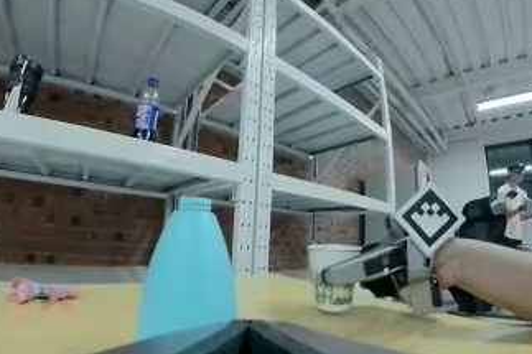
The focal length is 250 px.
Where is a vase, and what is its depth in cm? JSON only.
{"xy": [186, 269], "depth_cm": 16.7}
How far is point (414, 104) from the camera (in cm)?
265.5
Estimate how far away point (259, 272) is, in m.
0.675
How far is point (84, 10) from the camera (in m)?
0.548
